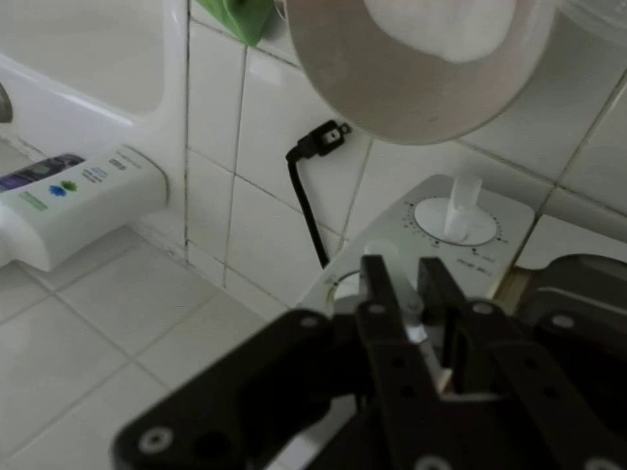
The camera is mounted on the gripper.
Pixel <71, 26> or the bowl located at <415, 105>: which one is farther away from the camera?
Pixel <71, 26>.
As seen in the photo, which lies farther from the camera: pixel <363, 344> or pixel <192, 314>?
Pixel <192, 314>.
In the actual world, pixel <192, 314> is how far from the bowl located at <415, 105>, in cm?
31.5 centimeters.
Can you tell how far pixel <240, 369> is from the camera, in cm?
10.2 centimeters.
For pixel <576, 211> and pixel <44, 185>, which is farther from the camera?
Pixel <44, 185>.
Let me check the distance from pixel <71, 26> to pixel <240, 369>. Give it in cm.
46.3 centimeters.
